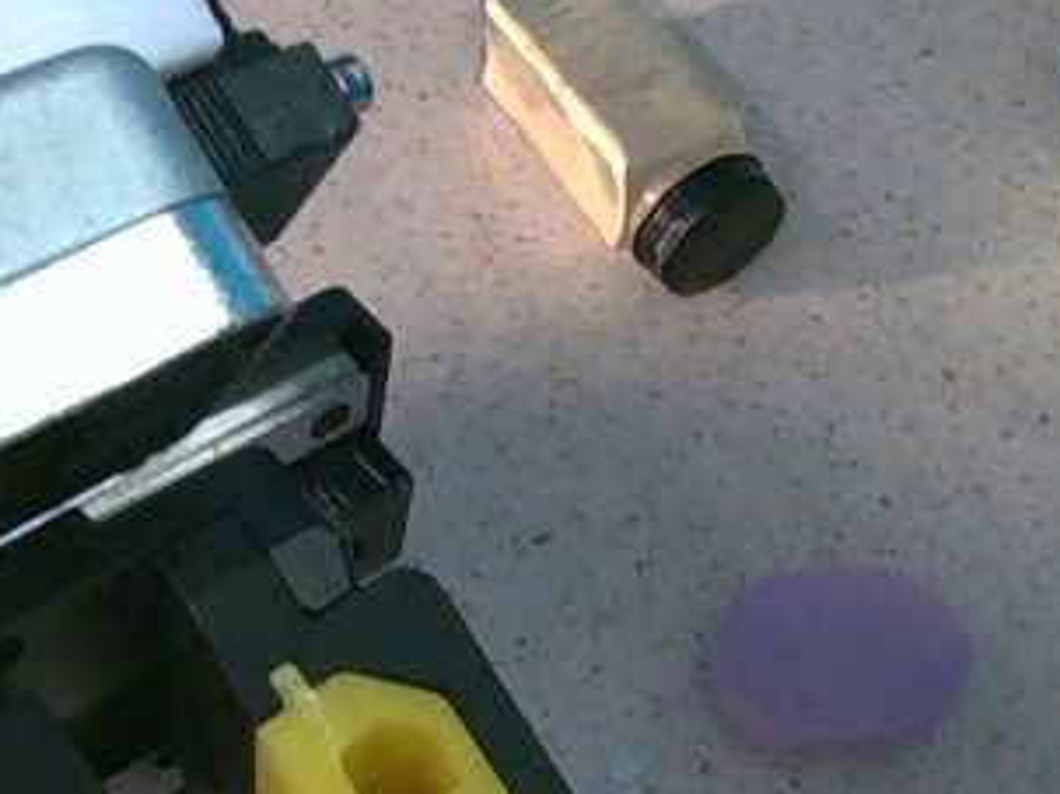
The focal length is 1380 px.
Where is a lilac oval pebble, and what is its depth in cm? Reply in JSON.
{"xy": [827, 659], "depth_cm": 31.8}
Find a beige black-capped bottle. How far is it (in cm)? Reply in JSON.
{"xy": [634, 120], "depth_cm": 38.1}
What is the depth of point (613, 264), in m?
0.410
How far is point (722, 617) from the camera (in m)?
0.350
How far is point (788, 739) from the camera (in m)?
0.322
